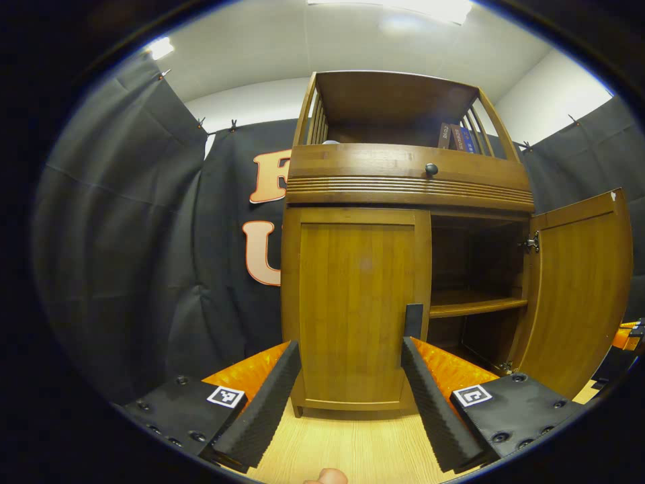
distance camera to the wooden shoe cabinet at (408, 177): 15.1 in.
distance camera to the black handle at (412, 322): 12.4 in.
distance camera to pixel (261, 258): 37.9 in.
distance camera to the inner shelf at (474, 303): 15.3 in.
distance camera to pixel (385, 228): 15.1 in.
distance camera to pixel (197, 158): 38.8 in.
